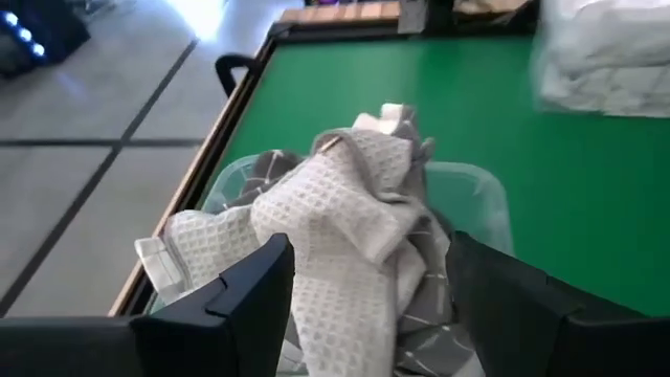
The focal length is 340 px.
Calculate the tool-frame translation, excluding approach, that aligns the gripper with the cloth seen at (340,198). 0.009 m left, then 0.028 m down
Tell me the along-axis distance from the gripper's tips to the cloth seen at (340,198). approximately 0.120 m
